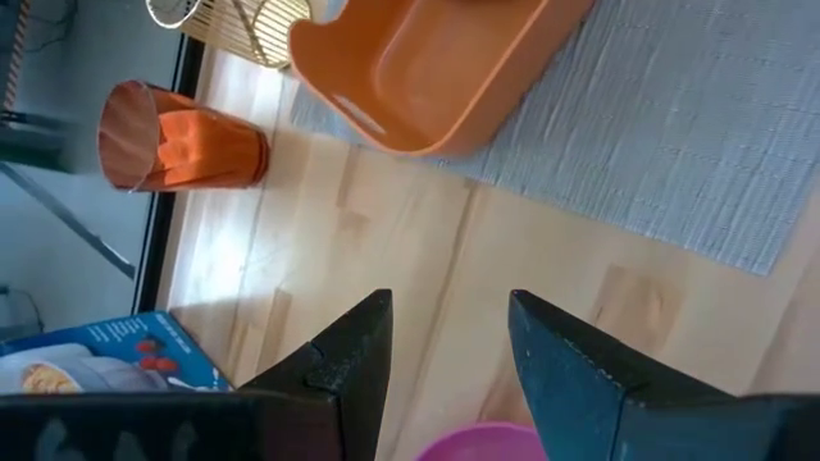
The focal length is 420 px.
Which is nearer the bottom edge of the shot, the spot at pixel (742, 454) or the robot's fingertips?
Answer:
The spot at pixel (742, 454) is closer to the bottom edge than the robot's fingertips.
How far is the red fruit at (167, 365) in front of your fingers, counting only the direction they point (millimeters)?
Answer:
Roughly 249 mm.
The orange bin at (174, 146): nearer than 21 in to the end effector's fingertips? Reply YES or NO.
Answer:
YES
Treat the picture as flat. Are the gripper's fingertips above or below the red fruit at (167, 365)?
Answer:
In the picture, the gripper's fingertips are above the red fruit at (167, 365).
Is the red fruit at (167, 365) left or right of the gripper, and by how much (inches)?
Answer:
My estimate is 10.3 in left.
